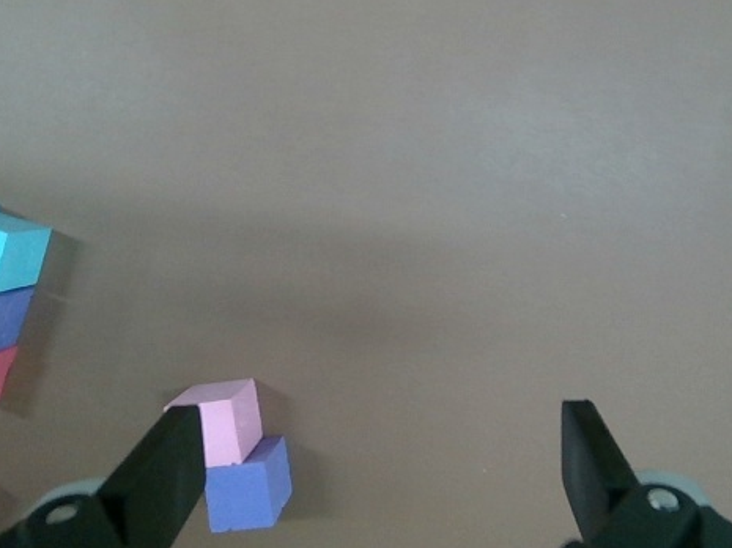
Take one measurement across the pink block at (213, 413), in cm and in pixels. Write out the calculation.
Physical span ≈ 7.3 cm
Endpoints: (210, 385), (220, 465)
Span in pixels = √((220 - 210)² + (465 - 385)²) = 81 px
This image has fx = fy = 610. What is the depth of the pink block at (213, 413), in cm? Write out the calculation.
Distance = focal length × physical span / span in pixels = 610 × 7.3 / 81 = 55.0 cm
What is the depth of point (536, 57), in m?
0.57
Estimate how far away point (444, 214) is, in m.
0.58
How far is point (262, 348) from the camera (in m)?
0.59
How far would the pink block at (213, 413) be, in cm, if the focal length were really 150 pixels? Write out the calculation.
Distance = focal length × physical span / span in pixels = 150 × 7.3 / 81 = 13.5 cm
